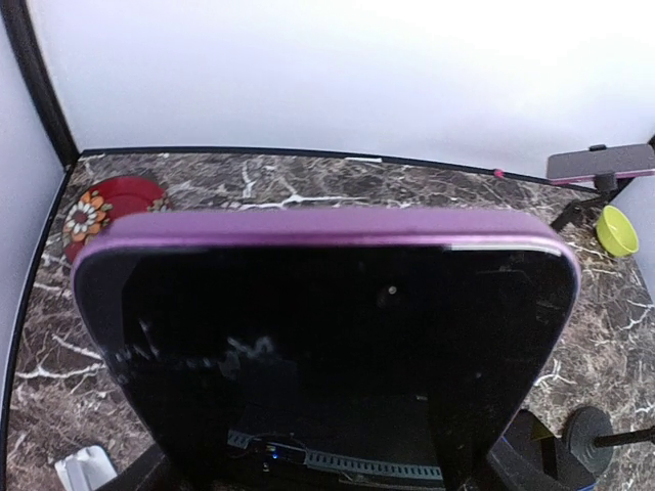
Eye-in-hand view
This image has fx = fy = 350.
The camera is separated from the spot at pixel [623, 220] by 55.3 centimeters.
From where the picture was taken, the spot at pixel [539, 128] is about 53.3 centimeters away.
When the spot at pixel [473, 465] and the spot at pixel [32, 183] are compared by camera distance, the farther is the spot at pixel [32, 183].
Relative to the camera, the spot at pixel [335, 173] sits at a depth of 52.2 centimeters.
